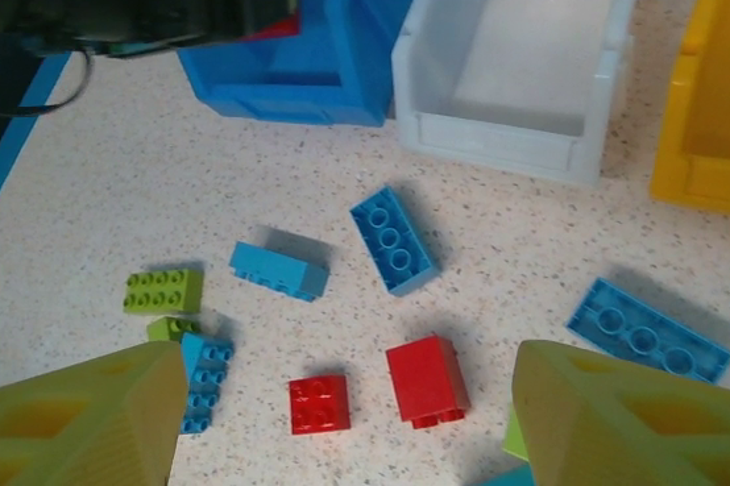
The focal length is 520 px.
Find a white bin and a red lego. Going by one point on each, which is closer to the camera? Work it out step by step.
White bin: pixel (513, 54), depth ≈ 35.4 cm
Red lego: pixel (431, 390), depth ≈ 27.2 cm
Compare the depths: 27.2 < 35.4
Closer: red lego
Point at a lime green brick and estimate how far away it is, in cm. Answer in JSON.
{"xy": [158, 291], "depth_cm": 40.0}
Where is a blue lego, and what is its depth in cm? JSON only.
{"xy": [623, 327], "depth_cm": 25.2}
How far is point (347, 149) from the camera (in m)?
0.392
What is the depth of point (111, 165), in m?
0.517
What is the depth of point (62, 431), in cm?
6.1
